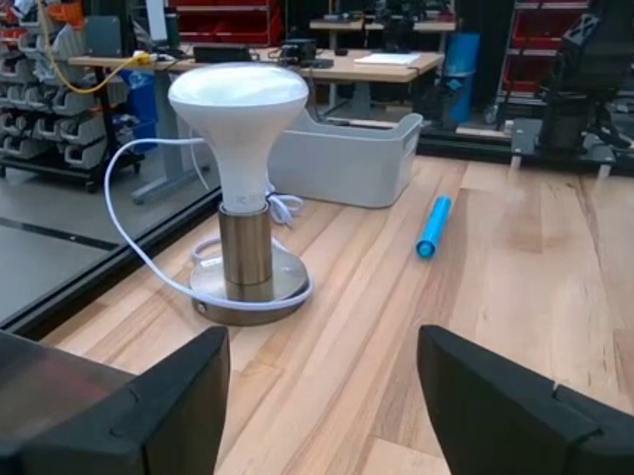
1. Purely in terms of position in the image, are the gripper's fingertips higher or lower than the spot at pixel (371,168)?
lower
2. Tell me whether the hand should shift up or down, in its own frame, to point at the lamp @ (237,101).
up
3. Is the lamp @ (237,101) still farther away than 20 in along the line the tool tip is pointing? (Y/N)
N
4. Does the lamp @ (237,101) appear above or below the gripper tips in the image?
above
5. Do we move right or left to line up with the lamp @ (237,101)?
left
